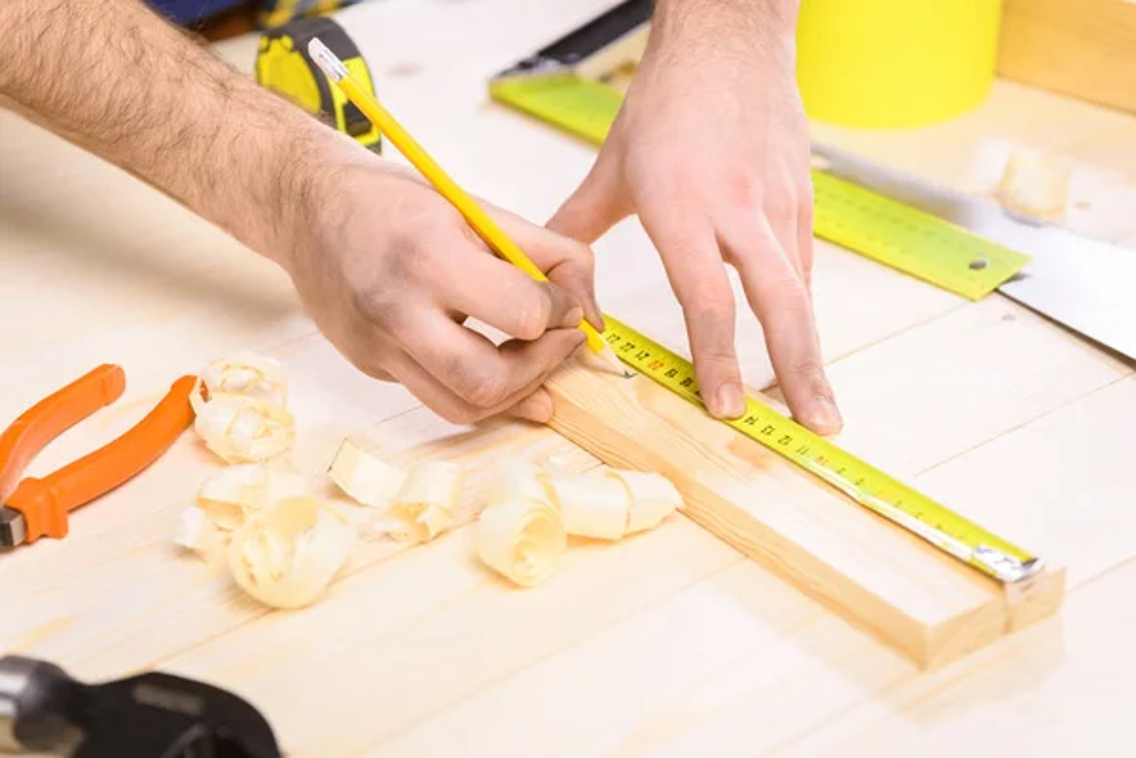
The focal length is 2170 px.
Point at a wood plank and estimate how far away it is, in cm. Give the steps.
Location: (794, 520)
Opposite edges: (551, 383), (1002, 633)
Apparent size = sqrt((1002 - 551)^2 + (633 - 383)^2) = 516 px
Physical size ≈ 19.0 cm
Depth = focal length * physical size / apparent size = 2170 * 19.0 / 516 = 79.9 cm
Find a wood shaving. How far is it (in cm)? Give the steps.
Location: (290, 552)
Opposite edges: (235, 580), (347, 523)
Apparent size = sqrt((347 - 235)^2 + (580 - 523)^2) = 126 px
Physical size ≈ 4.6 cm
Depth = focal length * physical size / apparent size = 2170 * 4.6 / 126 = 79.2 cm
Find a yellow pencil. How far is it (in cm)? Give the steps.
Location: (442, 182)
Opposite edges: (309, 42), (623, 372)
Apparent size = sqrt((623 - 309)^2 + (372 - 42)^2) = 456 px
Physical size ≈ 18.4 cm
Depth = focal length * physical size / apparent size = 2170 * 18.4 / 456 = 87.6 cm
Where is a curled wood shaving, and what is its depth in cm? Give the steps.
Location: (614, 501)
Opposite edges: (555, 503), (682, 503)
Apparent size = 682 - 555 = 127 px
Physical size ≈ 4.8 cm
Depth = focal length * physical size / apparent size = 2170 * 4.8 / 127 = 82.0 cm
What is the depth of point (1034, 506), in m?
0.824
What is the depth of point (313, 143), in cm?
92.6
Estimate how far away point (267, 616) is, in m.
0.788
